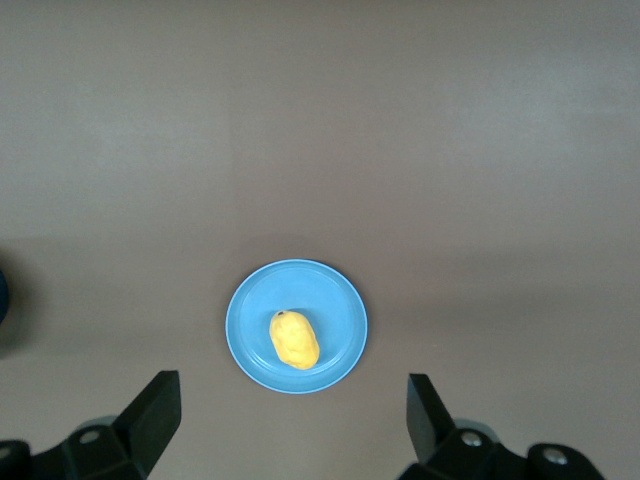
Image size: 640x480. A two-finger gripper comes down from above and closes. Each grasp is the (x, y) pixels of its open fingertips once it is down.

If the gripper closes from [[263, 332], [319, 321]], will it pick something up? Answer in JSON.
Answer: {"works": true}

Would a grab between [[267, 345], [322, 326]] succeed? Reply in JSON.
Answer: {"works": true}

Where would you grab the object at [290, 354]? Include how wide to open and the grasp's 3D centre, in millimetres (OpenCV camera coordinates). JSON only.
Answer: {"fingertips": [[269, 345], [320, 327]], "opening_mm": 76, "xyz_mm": [-38, 132, 538]}

